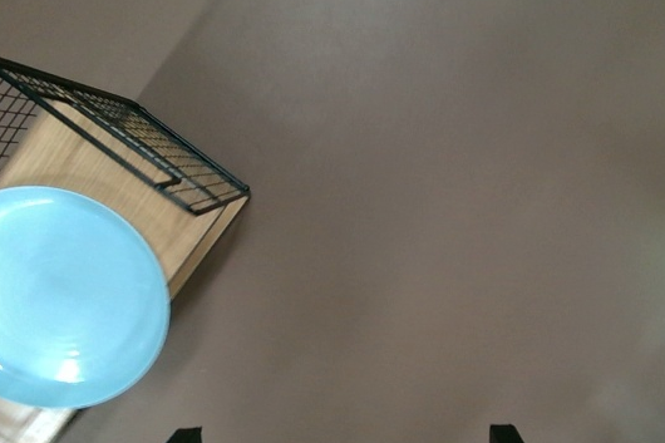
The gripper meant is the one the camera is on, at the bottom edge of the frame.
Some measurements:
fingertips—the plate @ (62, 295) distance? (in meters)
0.343 m
